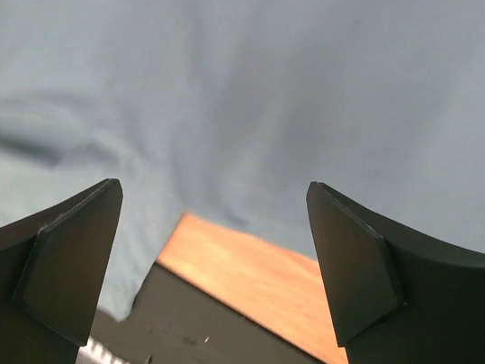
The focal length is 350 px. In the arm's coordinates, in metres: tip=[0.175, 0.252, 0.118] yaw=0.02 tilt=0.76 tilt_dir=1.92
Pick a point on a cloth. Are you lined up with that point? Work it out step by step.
Cloth: at (220, 71)
Spot straight below the gripper: (258, 148)
Error right in the picture ≈ -0.028 m
Error up in the picture ≈ 0.054 m
Picture right, in the arm's axes = (cos(yaw), sin(yaw)) = (cos(0.02), sin(0.02)) = (1.000, 0.020)
Picture up, in the arm's axes = (-sin(yaw), cos(yaw)) = (-0.020, 1.000)
Move = error right × picture right + error up × picture up = -0.028 × (1.000, 0.020) + 0.054 × (-0.020, 1.000) = (-0.029, 0.053) m
Goal = tip + move = (0.175, 0.252) + (-0.029, 0.053) = (0.146, 0.305) m
Length of the move = √((-0.029)² + 0.053²) = 0.060 m
Lined up (within 0.02 m)? 0.060 ≥ 0.02, so no
